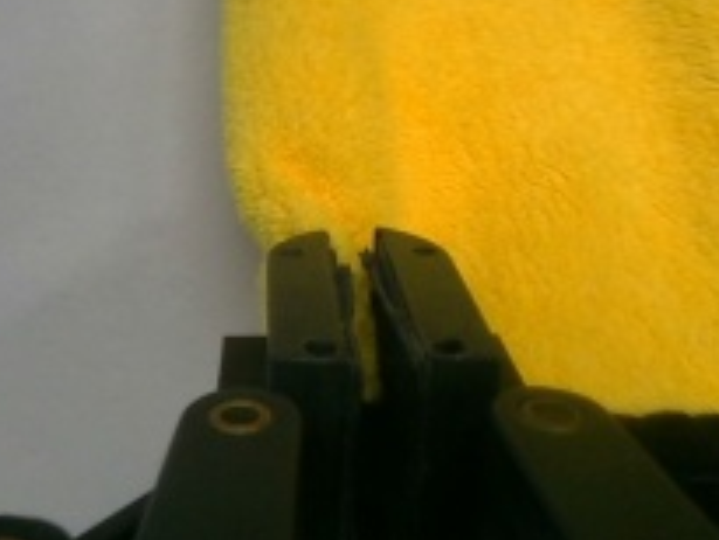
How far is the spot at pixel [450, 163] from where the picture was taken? 118 mm
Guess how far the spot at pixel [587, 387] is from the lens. 104 mm
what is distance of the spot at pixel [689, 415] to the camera 103 mm
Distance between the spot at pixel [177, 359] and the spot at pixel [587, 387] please 65 mm
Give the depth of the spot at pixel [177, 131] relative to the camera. 140 mm
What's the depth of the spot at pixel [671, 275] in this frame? 114 mm
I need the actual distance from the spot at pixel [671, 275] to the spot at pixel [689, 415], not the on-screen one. 21 mm
